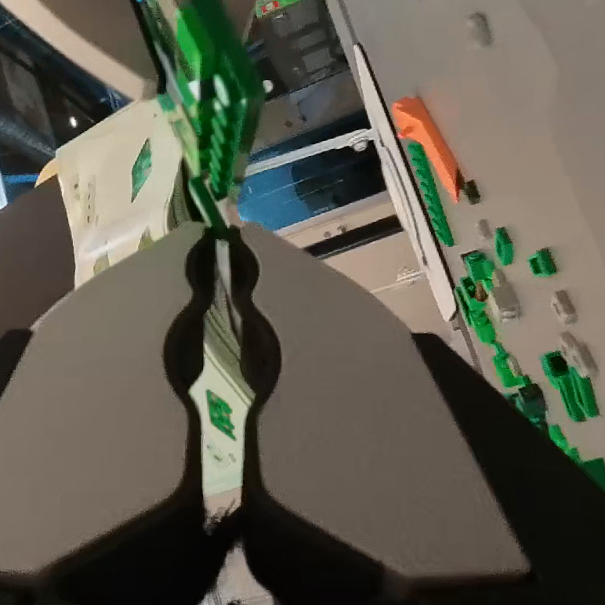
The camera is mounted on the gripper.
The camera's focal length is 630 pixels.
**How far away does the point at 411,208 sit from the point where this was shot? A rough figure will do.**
about 52 centimeters

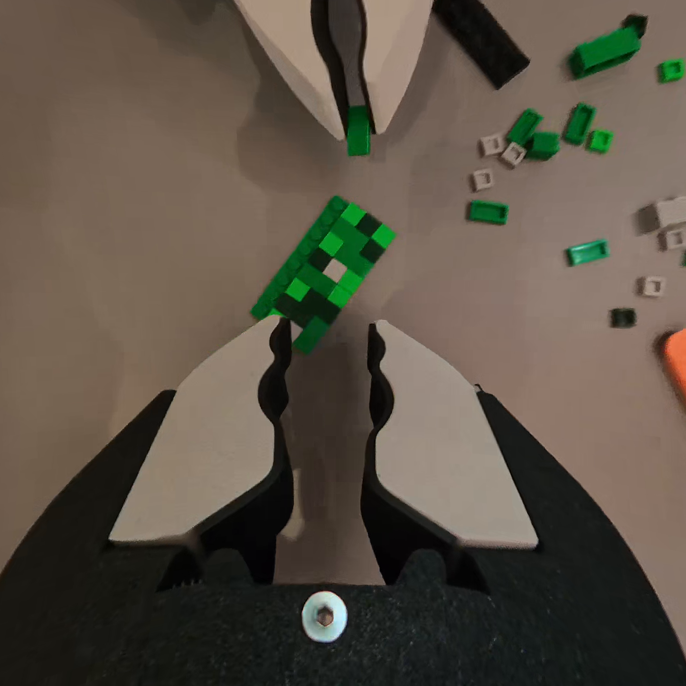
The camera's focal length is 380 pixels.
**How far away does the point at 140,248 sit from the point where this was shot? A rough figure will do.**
about 17 centimeters

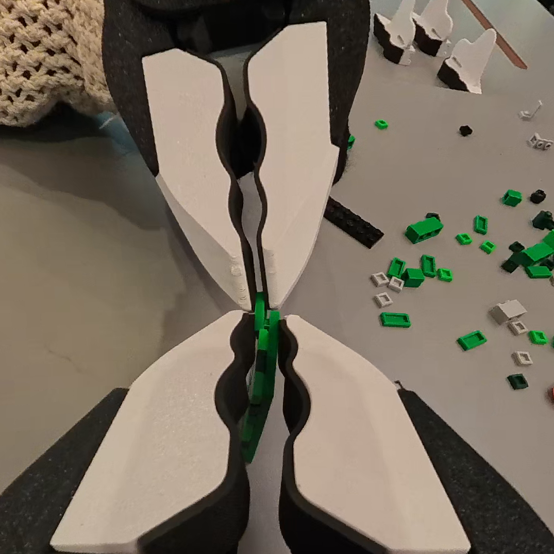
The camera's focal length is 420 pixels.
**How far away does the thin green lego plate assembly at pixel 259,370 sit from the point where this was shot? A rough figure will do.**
about 13 centimeters

